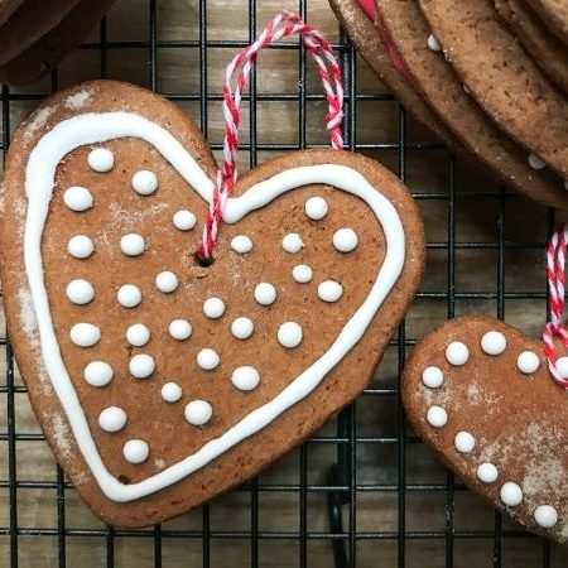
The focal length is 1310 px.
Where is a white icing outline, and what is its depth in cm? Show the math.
Position in the image: (232, 213)
Edge pixels: (28, 229), (365, 327)
Apparent span = sqrt((365 - 28)^2 + (327 - 229)^2) = 351 px
True span: about 7.0 cm
Distance = focal length * true span / apparent span = 1310 * 7.0 / 351 = 26.1 cm
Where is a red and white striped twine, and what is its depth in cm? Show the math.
Position in the image: (235, 101)
Edge pixels: (197, 255), (313, 28)
Apparent span = sqrt((313 - 197)^2 + (255 - 28)^2) = 255 px
True span: about 5.3 cm
Distance = focal length * true span / apparent span = 1310 * 5.3 / 255 = 27.2 cm
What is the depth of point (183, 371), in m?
0.264
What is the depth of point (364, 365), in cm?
26.5
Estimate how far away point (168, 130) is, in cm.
26.2
